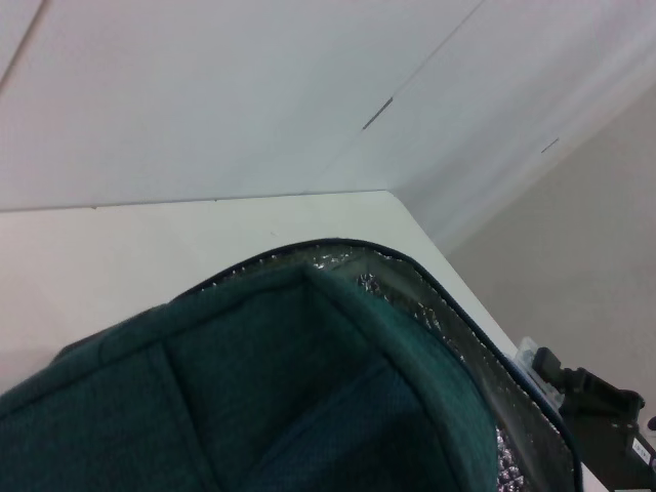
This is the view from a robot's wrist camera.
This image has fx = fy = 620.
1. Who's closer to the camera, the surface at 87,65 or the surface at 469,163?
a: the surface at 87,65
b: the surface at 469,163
a
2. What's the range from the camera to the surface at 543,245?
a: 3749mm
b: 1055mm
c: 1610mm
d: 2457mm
c
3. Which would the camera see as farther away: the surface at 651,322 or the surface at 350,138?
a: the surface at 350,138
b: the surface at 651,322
b
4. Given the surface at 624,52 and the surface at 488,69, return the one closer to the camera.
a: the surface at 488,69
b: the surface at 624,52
a
